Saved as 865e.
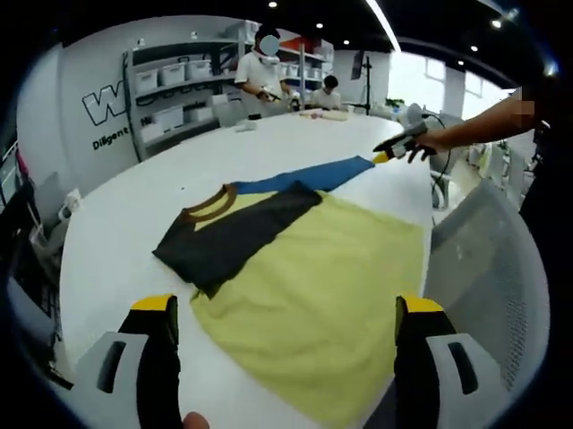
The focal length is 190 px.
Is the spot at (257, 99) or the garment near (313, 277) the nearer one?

garment near (313, 277)

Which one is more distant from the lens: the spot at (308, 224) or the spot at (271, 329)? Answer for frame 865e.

spot at (308, 224)

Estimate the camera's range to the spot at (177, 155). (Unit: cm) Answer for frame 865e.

74.0

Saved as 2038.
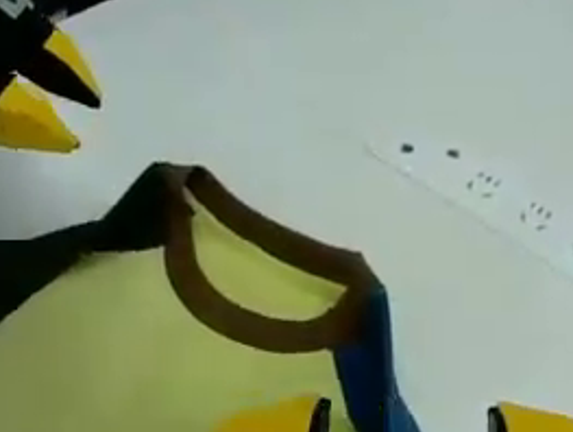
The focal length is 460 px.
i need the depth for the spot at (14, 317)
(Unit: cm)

22.2

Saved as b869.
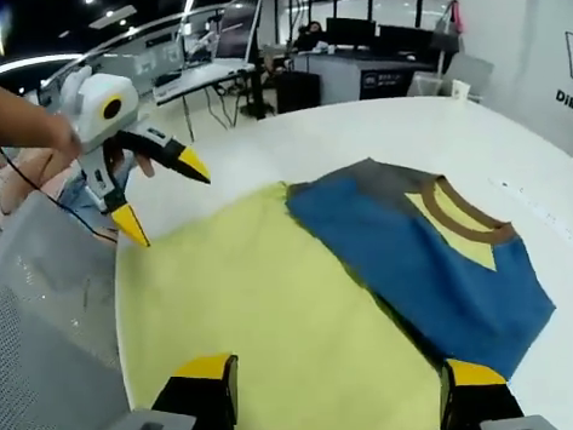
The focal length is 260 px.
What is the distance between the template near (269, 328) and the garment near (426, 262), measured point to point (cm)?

16.1

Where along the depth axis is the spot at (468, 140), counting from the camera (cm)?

45.4

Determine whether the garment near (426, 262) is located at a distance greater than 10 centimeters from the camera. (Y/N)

Y

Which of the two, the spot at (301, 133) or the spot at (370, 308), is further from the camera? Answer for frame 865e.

spot at (301, 133)

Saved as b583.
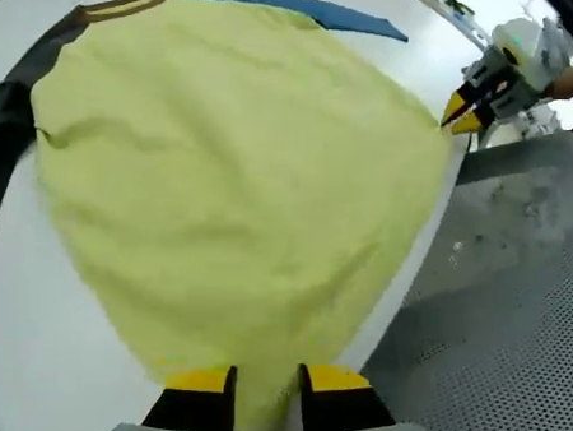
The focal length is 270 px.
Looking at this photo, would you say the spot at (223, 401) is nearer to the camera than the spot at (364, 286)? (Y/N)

Y

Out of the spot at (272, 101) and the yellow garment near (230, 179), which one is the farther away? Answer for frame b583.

spot at (272, 101)

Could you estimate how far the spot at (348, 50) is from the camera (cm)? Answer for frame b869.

234.8

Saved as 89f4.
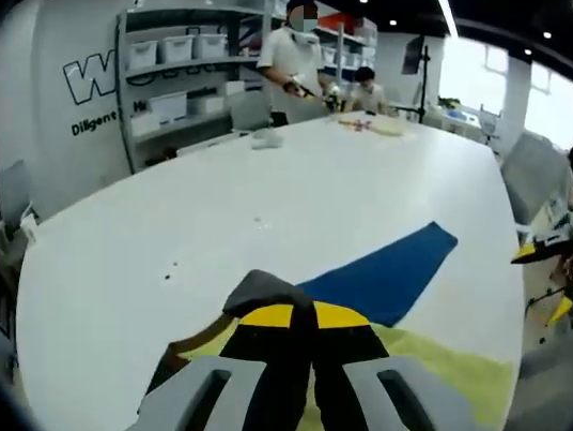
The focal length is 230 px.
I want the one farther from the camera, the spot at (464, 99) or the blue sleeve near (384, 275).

spot at (464, 99)

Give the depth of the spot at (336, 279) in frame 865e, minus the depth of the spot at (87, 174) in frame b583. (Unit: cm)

11.7

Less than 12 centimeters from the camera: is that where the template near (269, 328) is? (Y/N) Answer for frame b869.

N

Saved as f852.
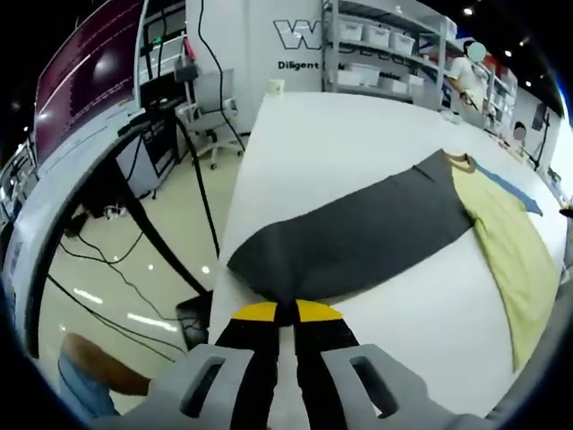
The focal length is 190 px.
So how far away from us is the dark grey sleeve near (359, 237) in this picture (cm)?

18.1

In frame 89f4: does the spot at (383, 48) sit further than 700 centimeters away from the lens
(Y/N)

N

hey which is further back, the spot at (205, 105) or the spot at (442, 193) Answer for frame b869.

spot at (205, 105)

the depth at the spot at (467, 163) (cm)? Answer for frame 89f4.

80.7

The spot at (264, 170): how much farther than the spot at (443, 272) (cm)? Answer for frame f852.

13.7

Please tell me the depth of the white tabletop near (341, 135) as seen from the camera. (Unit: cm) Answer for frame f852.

37.6

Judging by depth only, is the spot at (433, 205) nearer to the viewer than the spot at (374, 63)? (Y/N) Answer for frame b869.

Y

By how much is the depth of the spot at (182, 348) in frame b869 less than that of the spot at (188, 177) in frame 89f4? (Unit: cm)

49.8

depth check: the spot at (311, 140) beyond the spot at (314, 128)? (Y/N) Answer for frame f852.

N

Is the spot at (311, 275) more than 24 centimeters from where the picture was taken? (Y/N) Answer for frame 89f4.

Y

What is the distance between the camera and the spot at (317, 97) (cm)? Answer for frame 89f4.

142.1

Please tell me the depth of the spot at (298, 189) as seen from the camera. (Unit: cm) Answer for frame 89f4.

61.0

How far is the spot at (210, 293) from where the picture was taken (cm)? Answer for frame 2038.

23.9

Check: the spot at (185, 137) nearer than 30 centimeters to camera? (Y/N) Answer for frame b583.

Y

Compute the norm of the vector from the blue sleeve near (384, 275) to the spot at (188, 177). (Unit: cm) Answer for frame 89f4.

63.3

